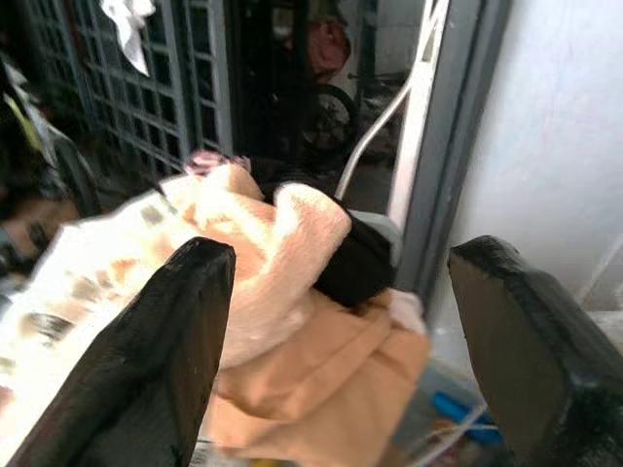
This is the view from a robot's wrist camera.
3D dist the point at (489, 38) to the point at (120, 253)	24.4 inches
3D dist the point at (265, 286) to the point at (437, 106)	22.3 inches
3D dist the point at (151, 288) to the point at (192, 41)	47.2 inches
the point at (265, 286) camera depth	9.9 inches
